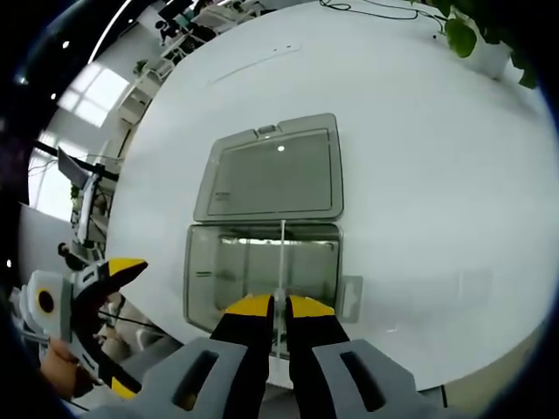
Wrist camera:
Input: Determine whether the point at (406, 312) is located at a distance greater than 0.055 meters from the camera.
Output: Yep
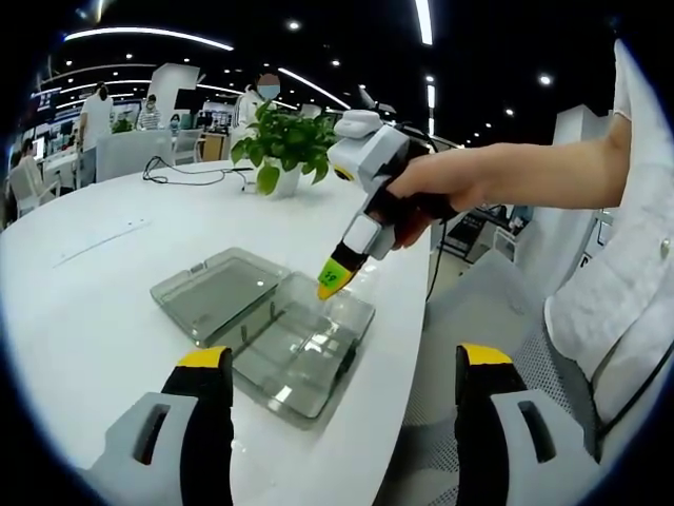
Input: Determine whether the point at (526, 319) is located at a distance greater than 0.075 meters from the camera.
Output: Yep
